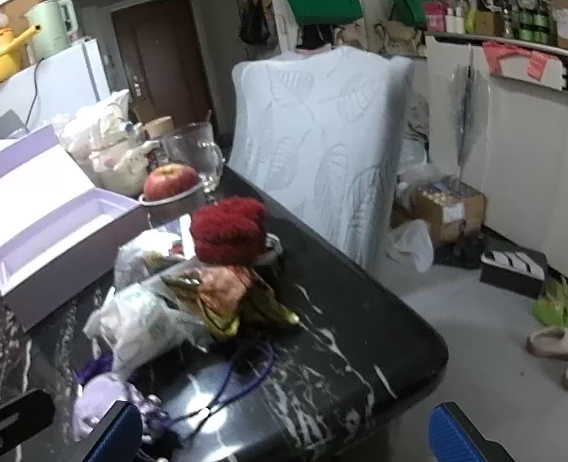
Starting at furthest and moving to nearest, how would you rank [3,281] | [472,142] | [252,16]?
[252,16], [472,142], [3,281]

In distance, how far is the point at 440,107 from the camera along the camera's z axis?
1566 millimetres

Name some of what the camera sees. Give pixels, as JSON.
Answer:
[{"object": "lilac pouch", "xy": [105, 400]}, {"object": "glass jug", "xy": [194, 152]}]

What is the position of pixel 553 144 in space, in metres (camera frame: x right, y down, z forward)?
(1.053, -0.410, 1.060)

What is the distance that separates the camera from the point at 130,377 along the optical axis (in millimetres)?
253

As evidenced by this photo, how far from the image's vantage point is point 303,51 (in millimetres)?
1940

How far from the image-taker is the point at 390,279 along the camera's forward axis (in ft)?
4.669

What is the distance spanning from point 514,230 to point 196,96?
3.618 meters

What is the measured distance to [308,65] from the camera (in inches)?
24.86

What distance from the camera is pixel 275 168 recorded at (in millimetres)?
681

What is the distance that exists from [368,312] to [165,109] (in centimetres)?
408.4

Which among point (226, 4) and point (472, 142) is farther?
point (226, 4)

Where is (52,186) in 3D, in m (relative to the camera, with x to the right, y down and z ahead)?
(-0.438, -0.107, 0.561)

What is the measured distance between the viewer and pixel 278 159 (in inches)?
26.52

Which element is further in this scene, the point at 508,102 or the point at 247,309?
the point at 508,102

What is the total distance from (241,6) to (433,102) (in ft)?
7.206

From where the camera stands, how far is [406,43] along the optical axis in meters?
2.172

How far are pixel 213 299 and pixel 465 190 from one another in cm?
161.9
